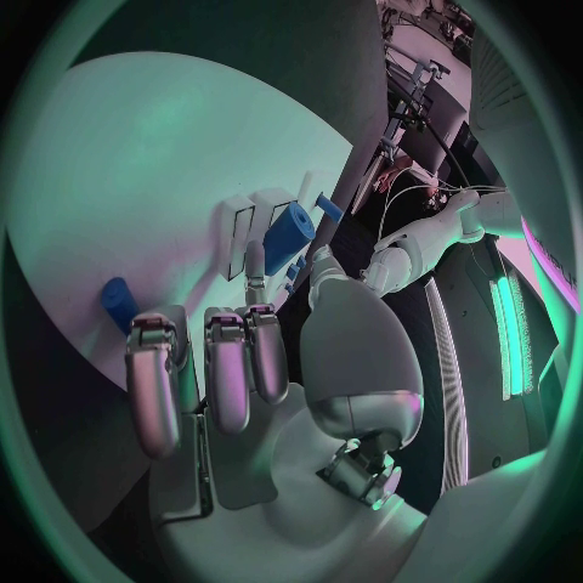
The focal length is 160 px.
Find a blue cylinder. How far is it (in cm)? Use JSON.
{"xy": [292, 230], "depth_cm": 12.2}
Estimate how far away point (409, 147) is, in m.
0.88
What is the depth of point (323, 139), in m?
0.15
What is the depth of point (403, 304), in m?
1.86
